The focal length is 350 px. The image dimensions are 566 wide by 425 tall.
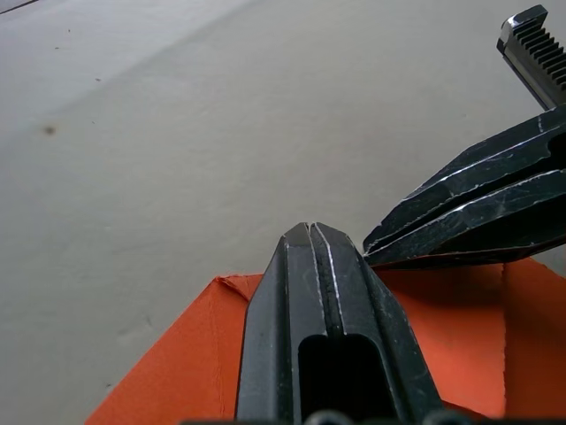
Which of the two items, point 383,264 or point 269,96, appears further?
point 269,96

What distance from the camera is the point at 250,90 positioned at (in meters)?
0.132

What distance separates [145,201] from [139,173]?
1.1cm

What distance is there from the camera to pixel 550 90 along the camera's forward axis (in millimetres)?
104

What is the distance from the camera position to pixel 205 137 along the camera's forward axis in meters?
0.119

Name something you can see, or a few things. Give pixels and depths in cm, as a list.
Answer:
- paper (177,354): 8.1 cm

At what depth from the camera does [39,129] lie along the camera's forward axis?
0.356ft

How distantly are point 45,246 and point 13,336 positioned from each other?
0.023 meters

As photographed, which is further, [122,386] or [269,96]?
[269,96]

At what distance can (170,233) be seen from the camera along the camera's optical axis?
0.098 m

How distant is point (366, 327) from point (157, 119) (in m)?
0.097

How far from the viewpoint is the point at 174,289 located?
0.090 metres

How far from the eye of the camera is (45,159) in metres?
0.104

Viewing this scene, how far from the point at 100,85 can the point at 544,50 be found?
0.479ft

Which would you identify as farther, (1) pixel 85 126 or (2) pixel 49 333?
(1) pixel 85 126

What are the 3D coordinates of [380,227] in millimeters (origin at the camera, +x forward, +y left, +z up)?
(103, -29, -5)

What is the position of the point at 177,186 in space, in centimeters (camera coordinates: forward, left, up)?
(10.7, 3.3, 0.8)

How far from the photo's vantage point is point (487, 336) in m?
0.096
